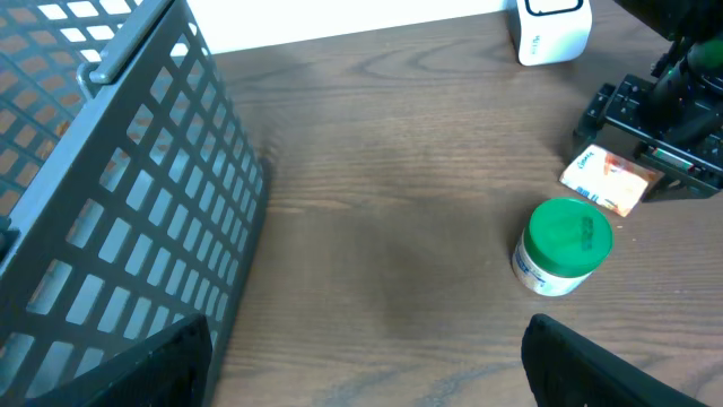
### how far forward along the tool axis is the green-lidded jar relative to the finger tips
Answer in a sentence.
Along the tool axis, the green-lidded jar sits beyond the tool tip by 17.9 cm.

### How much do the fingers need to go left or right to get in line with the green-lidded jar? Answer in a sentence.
The arm's lateral step to align the jaws with the green-lidded jar is 16.2 cm right.

